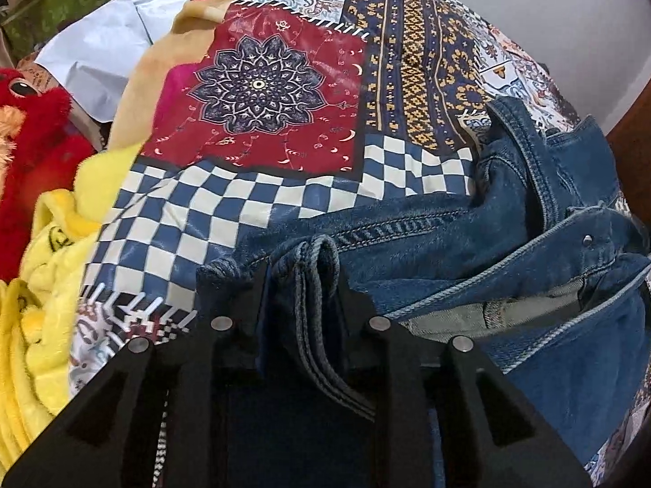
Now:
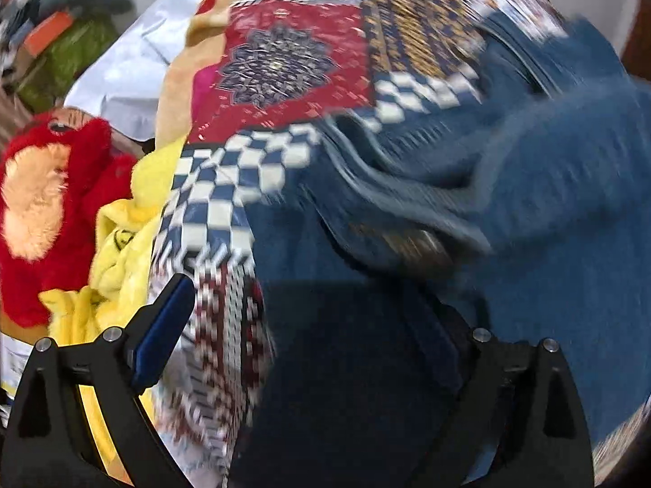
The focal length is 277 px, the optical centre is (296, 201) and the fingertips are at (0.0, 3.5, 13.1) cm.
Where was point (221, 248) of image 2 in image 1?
[156, 302]
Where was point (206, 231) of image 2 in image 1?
[143, 277]
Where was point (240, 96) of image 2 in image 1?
[211, 111]
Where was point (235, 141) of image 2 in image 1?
[192, 173]
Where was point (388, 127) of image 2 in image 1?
[365, 207]
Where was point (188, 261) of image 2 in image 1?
[119, 307]
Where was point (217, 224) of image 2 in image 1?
[155, 272]
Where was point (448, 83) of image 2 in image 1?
[439, 160]
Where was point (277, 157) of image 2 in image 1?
[233, 208]
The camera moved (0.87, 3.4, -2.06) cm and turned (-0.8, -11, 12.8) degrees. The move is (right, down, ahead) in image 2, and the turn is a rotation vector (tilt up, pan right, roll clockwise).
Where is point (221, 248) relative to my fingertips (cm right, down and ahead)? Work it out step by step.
Match in image 1: (156, 302)
Lens distortion: too large to triangulate
Depth by eye ≈ 15.4 cm
Right of the camera ≈ -4.3 cm
Down from the camera ≈ 2.7 cm
Offset = (right, down, depth) - fingertips = (-4.3, 2.7, 15.4) - (0.0, 3.5, 13.1) = (-4.3, -0.8, 2.3) cm
Between the fingers? no
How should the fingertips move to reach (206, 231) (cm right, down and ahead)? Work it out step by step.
Match in image 1: (143, 277)
Lens distortion: too large to triangulate
Depth by eye ≈ 15.6 cm
Right of the camera ≈ -5.3 cm
Down from the camera ≈ 1.7 cm
Offset = (right, down, depth) - fingertips = (-5.3, 1.7, 15.6) - (0.0, 3.5, 13.1) = (-5.3, -1.8, 2.5) cm
Between the fingers? no
